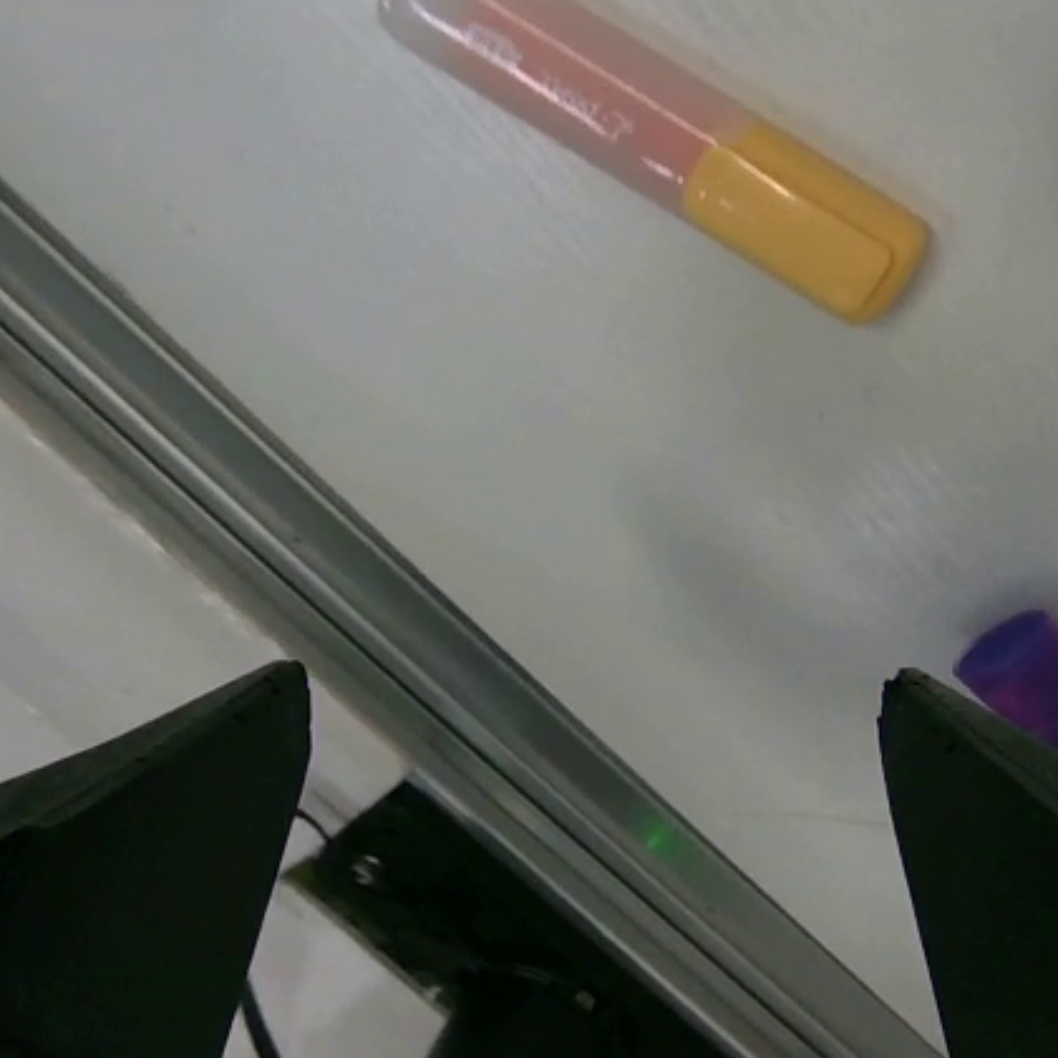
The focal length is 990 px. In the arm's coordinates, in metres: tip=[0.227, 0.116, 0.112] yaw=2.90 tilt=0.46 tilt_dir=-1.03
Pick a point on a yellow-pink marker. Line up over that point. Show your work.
Yellow-pink marker: pixel (487, 23)
Where the gripper would land: (749, 432)
Offset right in the image ≈ -0.055 m
Offset up in the image ≈ 0.083 m
Image right, in the arm's axes = (cos(yaw), sin(yaw)) = (cos(2.90), sin(2.90)) = (-0.971, 0.239)
Image up, in the arm's axes = (-sin(yaw), cos(yaw)) = (-0.239, -0.971)
Move = offset right × image right + offset up × image up = -0.055 × (-0.971, 0.239) + 0.083 × (-0.239, -0.971) = (0.034, -0.094) m
Target = tip + move = (0.227, 0.116) + (0.034, -0.094) = (0.261, 0.022) m
Distance to move = √(0.034² + (-0.094)²) = 0.100 m
Already lined up (within 0.02 m)? 0.100 ≥ 0.02, so no
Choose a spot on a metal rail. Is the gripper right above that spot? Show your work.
Metal rail: pixel (510, 762)
Where the gripper would land: (749, 432)
Offset right in the image ≈ -0.073 m
Offset up in the image ≈ -0.132 m
Image right, in the arm's axes = (cos(yaw), sin(yaw)) = (cos(2.90), sin(2.90)) = (-0.971, 0.239)
Image up, in the arm's axes = (-sin(yaw), cos(yaw)) = (-0.239, -0.971)
Move = offset right × image right + offset up × image up = -0.073 × (-0.971, 0.239) + (-0.132) × (-0.239, -0.971) = (0.102, 0.111) m
Target = tip + move = (0.227, 0.116) + (0.102, 0.111) = (0.329, 0.227) m
Distance to move = √(0.102² + 0.111²) = 0.151 m
Lined up (within 0.02 m)? 0.151 ≥ 0.02, so no
